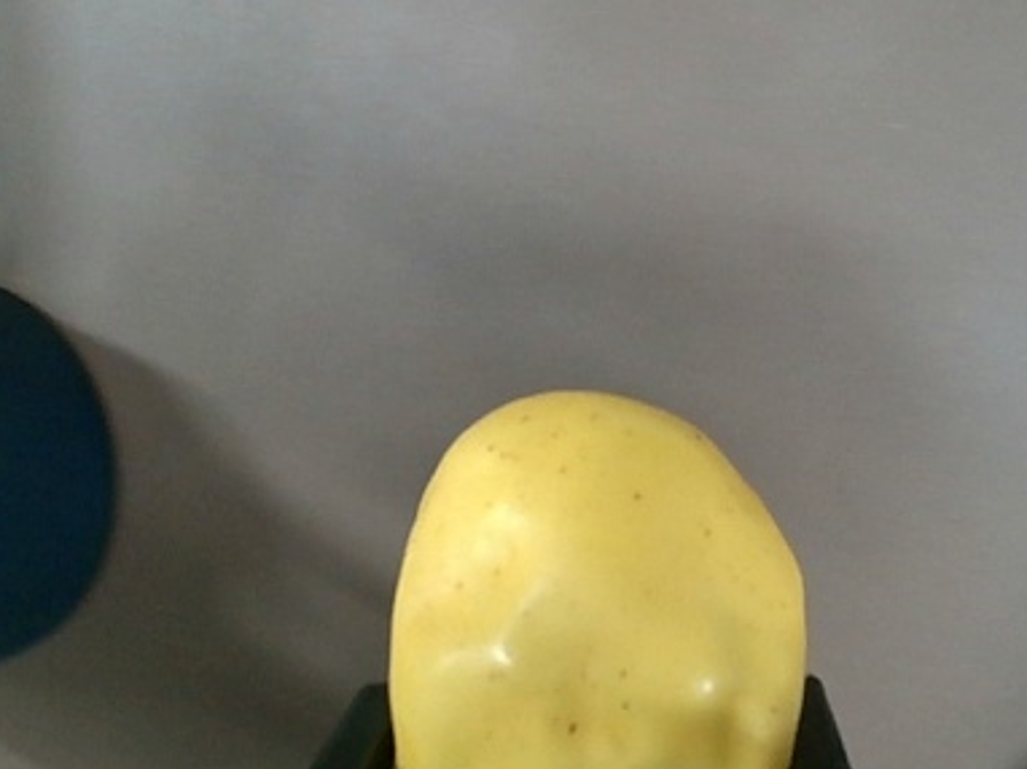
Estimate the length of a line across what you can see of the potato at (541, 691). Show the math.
True size ≈ 5.2 cm
Opposite edges: (390, 689), (799, 695)
Apparent size = √((799 - 390)² + (695 - 689)²) = 409 px
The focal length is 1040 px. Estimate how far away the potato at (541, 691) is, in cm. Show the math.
Depth = focal length × true size / apparent size = 1040 × 5.2 / 409 = 13.2 cm
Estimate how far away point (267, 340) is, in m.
0.391
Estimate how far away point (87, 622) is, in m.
0.416
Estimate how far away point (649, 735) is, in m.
0.120
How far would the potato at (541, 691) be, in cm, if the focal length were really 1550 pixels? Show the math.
Depth = focal length × true size / apparent size = 1550 × 5.2 / 409 = 19.7 cm
